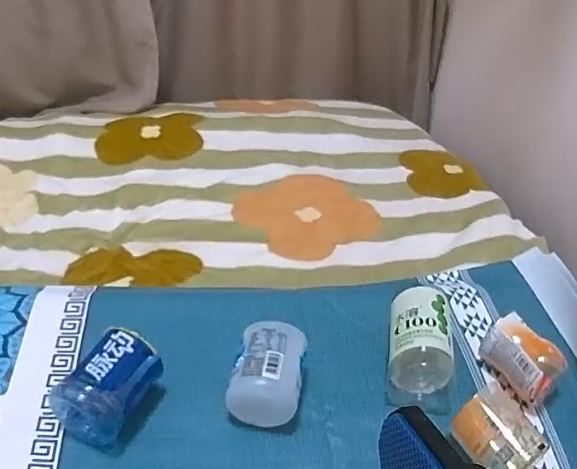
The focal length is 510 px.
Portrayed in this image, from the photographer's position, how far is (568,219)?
108.4 centimetres

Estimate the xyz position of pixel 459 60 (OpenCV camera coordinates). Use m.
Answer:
(0.543, -0.523, 1.451)

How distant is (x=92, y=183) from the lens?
3.455 ft

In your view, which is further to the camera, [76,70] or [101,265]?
[76,70]

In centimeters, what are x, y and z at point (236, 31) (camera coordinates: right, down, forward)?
(-13.6, -61.9, 147.6)

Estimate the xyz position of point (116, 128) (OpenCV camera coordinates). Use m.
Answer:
(-0.425, -0.272, 1.219)

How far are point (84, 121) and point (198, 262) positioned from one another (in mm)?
627

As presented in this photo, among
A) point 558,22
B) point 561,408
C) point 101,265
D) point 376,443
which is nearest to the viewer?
point 376,443

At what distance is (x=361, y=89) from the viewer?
1.68 meters

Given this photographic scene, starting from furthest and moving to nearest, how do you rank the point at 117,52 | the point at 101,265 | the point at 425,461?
the point at 117,52, the point at 101,265, the point at 425,461

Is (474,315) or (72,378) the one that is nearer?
(72,378)

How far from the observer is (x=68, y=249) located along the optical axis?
2.888ft

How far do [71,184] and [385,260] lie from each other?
680mm

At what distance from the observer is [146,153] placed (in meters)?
1.15

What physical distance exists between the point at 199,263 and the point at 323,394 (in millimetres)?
477

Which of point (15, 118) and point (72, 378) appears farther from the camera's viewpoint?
point (15, 118)

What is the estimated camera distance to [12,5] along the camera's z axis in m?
1.19

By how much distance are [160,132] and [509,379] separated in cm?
99.8

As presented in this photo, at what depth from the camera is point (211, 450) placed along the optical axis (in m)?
0.39

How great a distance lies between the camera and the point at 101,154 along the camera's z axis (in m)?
1.14

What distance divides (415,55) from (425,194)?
0.69 meters

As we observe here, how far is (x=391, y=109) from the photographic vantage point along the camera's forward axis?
5.596 ft

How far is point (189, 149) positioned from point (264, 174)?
192 millimetres
